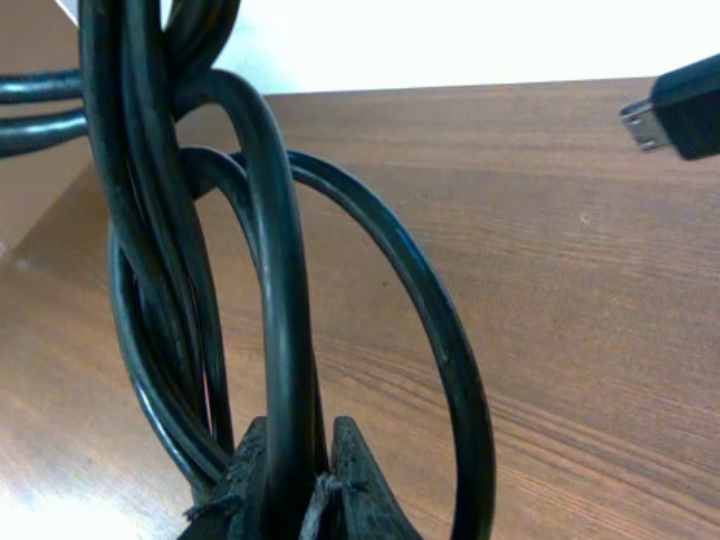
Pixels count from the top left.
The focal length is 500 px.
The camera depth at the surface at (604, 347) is 0.402 m.
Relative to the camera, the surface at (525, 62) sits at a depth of 0.600 m.
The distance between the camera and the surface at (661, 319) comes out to 0.401 m.
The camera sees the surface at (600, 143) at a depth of 0.523 m.
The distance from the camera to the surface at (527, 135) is 0.565 m.
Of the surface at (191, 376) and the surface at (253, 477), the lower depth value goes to the surface at (253, 477).
